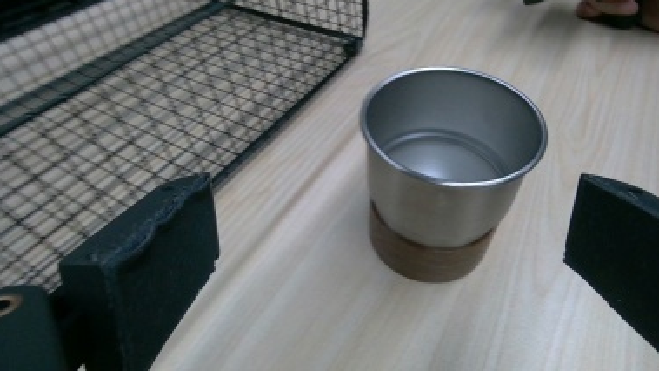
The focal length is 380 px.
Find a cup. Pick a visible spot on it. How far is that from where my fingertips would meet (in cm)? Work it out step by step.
Where the fingertips would meet: at (390, 187), depth: about 11.4 cm
Cup: at (454, 129), depth: about 20.7 cm
Ahead = object depth - fingertip depth = 20.7 - 11.4 = 9.3 cm
Right of the fingertips: about 4.3 cm
Down from the fingertips: about -2.5 cm
Straight-line distance = sqrt(ahead^2 + right^2 + down^2) = sqrt(9.3^2 + 4.3^2 + (-2.5)^2) = 10.5 cm
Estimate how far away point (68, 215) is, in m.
0.23
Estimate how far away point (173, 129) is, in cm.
28.8
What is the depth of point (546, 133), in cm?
16.0
